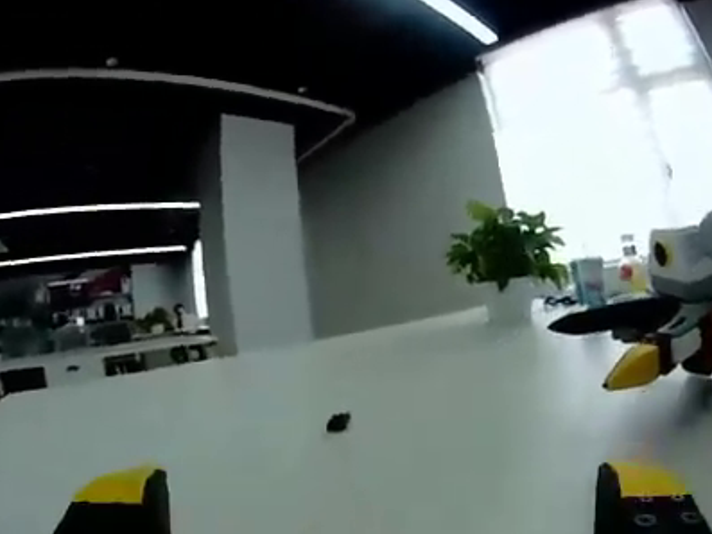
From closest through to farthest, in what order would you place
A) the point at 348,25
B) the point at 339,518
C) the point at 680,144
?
the point at 339,518
the point at 680,144
the point at 348,25

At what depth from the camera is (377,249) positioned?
367.0 centimetres

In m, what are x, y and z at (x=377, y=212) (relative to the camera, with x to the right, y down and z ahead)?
(0.207, -0.533, 3.670)

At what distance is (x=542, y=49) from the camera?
225.6cm

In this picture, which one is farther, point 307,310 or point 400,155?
point 400,155

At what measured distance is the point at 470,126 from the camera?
2.826 m

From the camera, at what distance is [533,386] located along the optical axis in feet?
1.310

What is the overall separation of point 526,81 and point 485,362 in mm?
2636

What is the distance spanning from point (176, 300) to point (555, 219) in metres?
4.591

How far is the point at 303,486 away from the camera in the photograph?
8.84 inches

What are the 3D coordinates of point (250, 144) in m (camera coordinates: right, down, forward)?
(-0.928, -1.083, 3.121)

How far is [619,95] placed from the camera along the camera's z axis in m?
1.862

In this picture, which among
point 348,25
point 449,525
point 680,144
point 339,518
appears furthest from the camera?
point 348,25

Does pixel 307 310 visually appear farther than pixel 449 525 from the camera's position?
Yes

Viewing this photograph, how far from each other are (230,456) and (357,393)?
228 millimetres

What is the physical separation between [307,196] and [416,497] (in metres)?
4.576

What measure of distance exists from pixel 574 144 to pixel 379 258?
2087 mm

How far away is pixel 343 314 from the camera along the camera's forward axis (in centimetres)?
408.6

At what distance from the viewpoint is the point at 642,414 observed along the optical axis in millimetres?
234

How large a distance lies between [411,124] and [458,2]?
149.7cm

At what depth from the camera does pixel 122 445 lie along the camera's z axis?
0.303 metres

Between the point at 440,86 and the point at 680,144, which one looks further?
the point at 440,86

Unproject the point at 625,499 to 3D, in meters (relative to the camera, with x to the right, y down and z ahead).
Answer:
(0.066, 0.056, 0.063)
